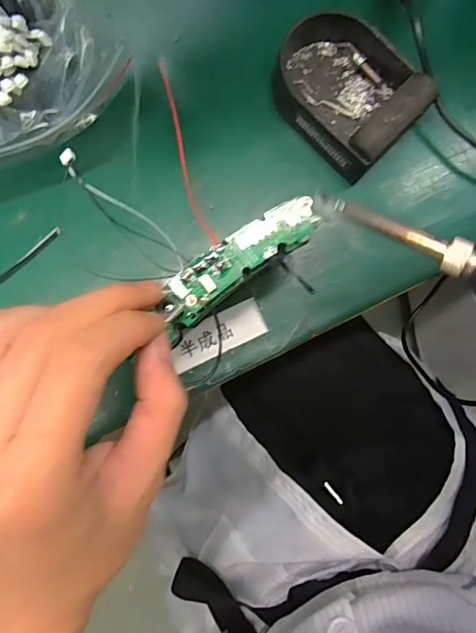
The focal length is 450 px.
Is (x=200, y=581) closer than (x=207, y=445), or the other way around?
(x=200, y=581)

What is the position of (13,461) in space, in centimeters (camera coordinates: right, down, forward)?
(-6.9, 4.5, 14.1)

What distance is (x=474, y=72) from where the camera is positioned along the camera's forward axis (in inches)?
14.39

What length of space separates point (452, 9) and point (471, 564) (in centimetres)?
46.9

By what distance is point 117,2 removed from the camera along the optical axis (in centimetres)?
31.2

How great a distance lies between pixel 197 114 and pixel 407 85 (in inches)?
5.62

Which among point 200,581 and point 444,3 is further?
point 200,581

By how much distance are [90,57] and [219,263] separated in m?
0.144

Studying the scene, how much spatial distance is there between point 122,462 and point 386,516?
0.290 metres

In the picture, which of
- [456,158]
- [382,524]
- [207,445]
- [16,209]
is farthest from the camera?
[207,445]

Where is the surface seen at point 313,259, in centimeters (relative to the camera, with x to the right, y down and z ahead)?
(5.2, -4.0, 30.6)

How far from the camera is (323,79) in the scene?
1.023ft

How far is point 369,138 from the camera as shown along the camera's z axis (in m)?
0.277

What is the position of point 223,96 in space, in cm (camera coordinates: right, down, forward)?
(-1.0, -16.0, 32.0)

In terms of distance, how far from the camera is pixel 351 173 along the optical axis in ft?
1.001

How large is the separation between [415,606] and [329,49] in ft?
1.279

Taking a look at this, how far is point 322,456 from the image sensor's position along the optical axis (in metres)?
0.408

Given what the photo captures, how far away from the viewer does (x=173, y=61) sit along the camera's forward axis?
1.029ft

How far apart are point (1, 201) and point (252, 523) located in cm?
34.7

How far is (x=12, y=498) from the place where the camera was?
0.137 metres

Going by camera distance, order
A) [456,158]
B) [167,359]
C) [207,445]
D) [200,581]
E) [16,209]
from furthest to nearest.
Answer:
[207,445]
[200,581]
[456,158]
[16,209]
[167,359]

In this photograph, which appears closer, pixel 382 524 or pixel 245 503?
pixel 382 524

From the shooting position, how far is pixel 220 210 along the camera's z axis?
1.011 ft
